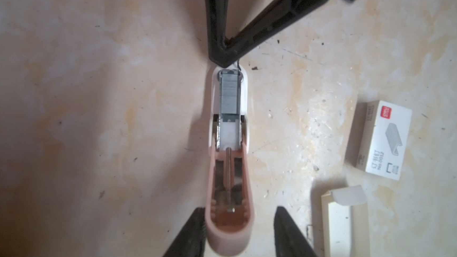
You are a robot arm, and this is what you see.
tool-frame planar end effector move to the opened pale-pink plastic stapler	5 mm to the left, 10 mm up
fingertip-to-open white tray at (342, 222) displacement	88 mm to the right, 56 mm down, 36 mm forward
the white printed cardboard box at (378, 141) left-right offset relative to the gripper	109 mm to the right
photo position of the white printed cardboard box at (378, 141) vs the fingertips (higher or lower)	higher
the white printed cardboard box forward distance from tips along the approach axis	54 mm
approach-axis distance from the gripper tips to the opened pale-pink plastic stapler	26 mm
